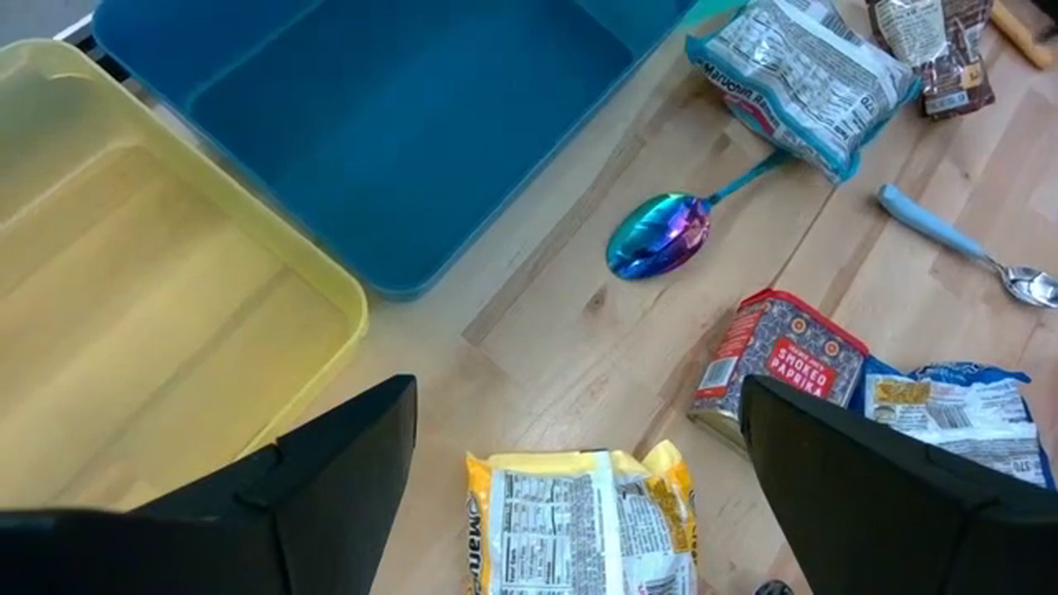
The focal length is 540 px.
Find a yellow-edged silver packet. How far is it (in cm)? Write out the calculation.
Location: (579, 503)
Endpoints: (468, 531), (695, 516)
Apparent span = √((695 − 468)² + (531 − 516)²) = 227 px
True span ≈ 11.3 cm
Depth = focal length × true span ÷ apparent span = 540 × 11.3 ÷ 227 = 26.9 cm
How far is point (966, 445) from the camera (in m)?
0.303
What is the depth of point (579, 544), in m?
0.243
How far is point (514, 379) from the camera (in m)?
0.294
